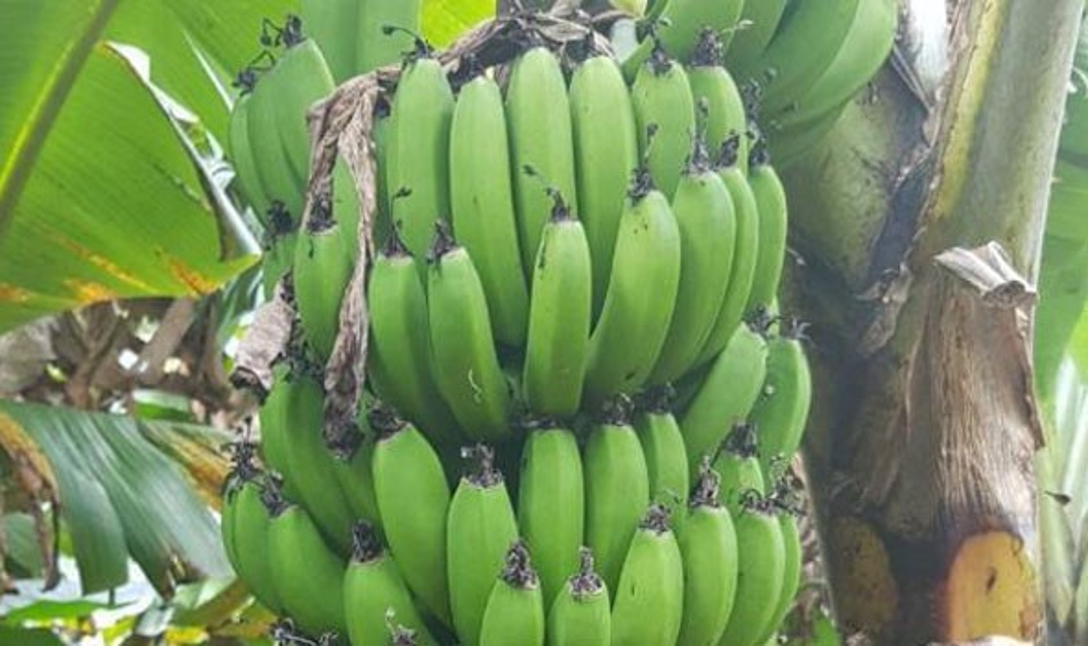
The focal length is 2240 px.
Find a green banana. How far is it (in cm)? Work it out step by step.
Position in the image: (487, 205)
Opposite edges: (469, 82), (509, 344)
Apparent size = √((509 − 469)² + (344 − 82)²) = 265 px
True size ≈ 15.0 cm
Depth = focal length × true size / apparent size = 2240 × 15.0 / 265 = 126.8 cm
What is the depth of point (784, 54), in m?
1.424
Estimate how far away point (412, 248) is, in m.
1.288
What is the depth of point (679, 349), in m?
1.301
